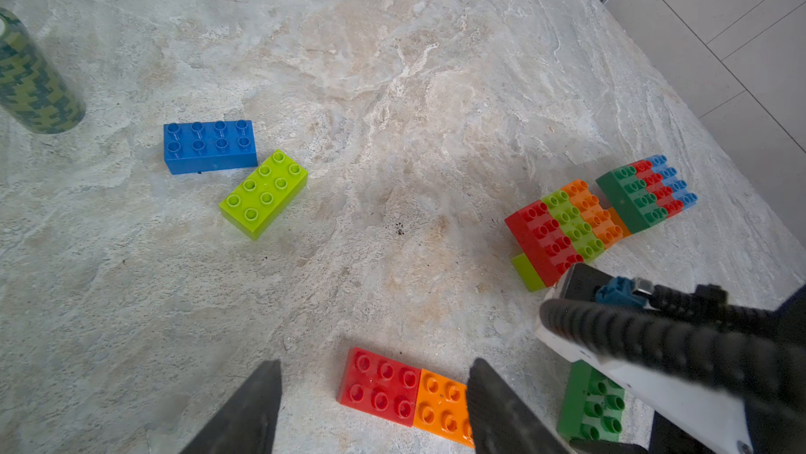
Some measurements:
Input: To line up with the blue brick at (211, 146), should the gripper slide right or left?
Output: left
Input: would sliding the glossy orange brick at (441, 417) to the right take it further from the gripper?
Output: yes
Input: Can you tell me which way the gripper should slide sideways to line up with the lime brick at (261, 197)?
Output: left
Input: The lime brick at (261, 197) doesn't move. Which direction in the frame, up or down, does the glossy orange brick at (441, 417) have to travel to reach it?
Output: up
